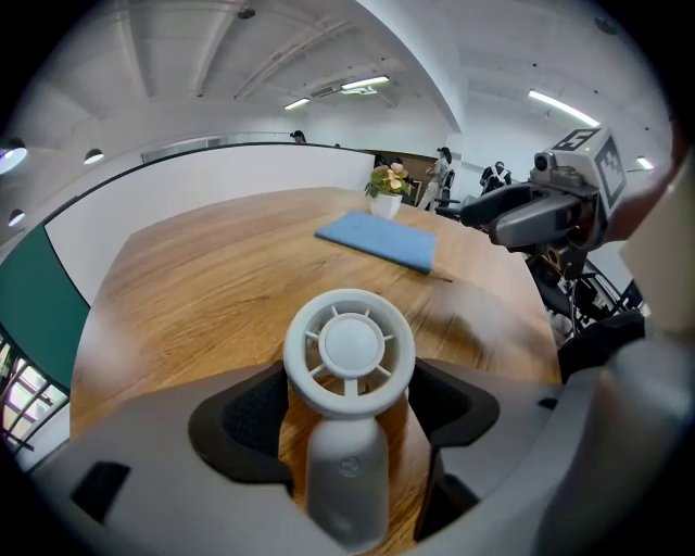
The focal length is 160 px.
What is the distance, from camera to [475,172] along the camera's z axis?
2.876m

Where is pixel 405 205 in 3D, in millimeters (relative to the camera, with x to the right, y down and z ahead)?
(254, -320, 655)

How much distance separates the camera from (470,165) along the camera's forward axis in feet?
9.379

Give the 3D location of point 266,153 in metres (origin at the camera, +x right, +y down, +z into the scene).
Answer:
(-0.357, -0.558, 0.578)

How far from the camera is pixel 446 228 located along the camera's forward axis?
1.515 ft

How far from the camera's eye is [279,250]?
0.836ft

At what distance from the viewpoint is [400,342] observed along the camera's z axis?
0.096 meters

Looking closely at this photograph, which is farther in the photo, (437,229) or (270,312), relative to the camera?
(437,229)

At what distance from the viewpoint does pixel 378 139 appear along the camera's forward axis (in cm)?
370.0

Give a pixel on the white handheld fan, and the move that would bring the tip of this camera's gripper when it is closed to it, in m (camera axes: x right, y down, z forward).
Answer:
[349,346], offset (-0.007, -0.012, -0.015)

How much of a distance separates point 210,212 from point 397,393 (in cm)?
67.1

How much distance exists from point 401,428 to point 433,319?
115 millimetres

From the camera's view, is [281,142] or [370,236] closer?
[370,236]

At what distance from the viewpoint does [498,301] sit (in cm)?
19.9

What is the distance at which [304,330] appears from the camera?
9.6 cm

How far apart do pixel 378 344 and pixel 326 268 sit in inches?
5.80

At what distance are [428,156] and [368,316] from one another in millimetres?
4967

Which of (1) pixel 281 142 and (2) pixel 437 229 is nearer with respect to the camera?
(2) pixel 437 229
